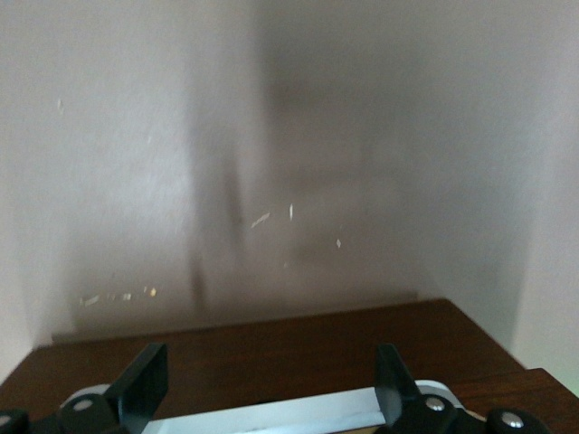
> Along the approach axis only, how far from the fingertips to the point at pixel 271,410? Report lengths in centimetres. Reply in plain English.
That'd be 0.8 cm.
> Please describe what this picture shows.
The picture shows a dark brown wooden surface against a pale, scuffed and chipped wall, with the black fingers of a gripper and a white object at the bottom edge.
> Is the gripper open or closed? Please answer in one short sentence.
The gripper is open.
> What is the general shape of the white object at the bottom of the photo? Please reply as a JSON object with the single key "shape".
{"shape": "long straight strip"}
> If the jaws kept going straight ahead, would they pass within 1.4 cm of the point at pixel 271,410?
no
